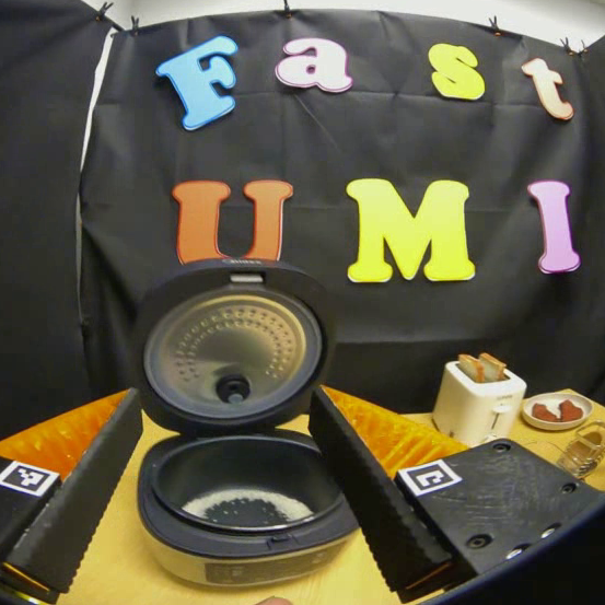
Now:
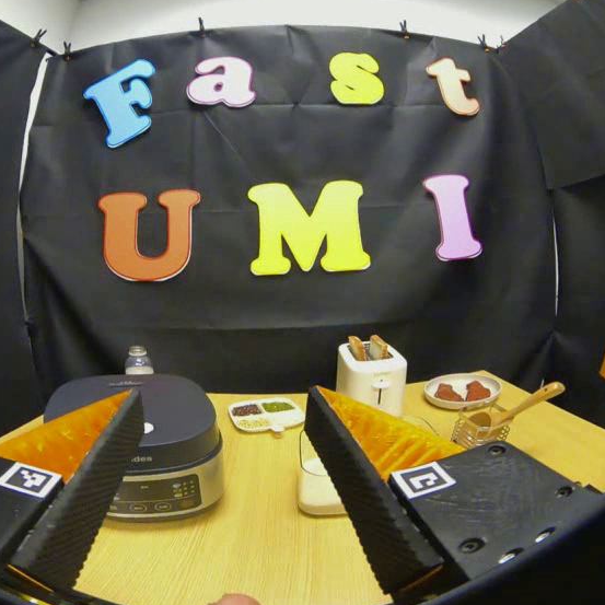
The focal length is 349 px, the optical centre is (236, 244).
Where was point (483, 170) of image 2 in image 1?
[580, 178]
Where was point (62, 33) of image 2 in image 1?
[127, 10]
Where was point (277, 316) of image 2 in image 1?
[374, 329]
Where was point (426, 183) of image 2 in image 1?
[530, 188]
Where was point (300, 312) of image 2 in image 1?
[399, 325]
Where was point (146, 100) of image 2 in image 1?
[228, 79]
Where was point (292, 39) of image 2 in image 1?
[386, 26]
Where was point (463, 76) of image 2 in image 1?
[555, 78]
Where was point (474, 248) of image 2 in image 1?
[573, 261]
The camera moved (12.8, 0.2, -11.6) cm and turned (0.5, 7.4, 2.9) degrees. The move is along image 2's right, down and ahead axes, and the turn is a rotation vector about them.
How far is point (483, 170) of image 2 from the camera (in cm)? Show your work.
Same point in image 1: (580, 178)
Lens distortion: too large to triangulate
Depth ≈ 82.8 cm
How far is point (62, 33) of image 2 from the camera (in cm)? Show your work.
Same point in image 1: (127, 10)
Lens distortion: too large to triangulate
Depth ≈ 117.6 cm
